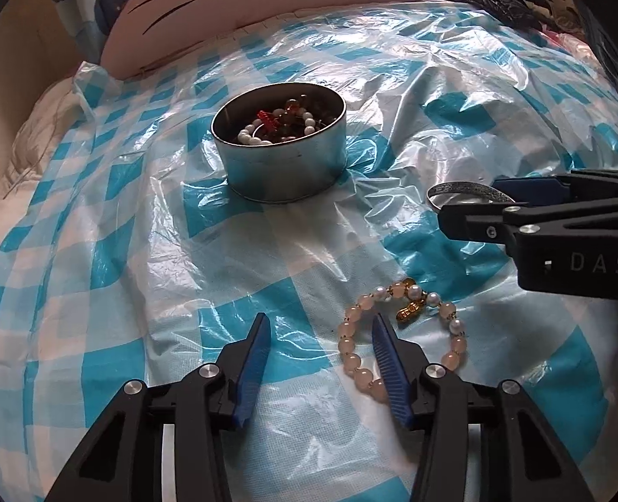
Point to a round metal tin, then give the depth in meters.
(287,174), 0.16 meters
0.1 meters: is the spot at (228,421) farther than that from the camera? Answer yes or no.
No
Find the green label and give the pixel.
Not in this picture
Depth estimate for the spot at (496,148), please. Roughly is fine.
0.18 meters
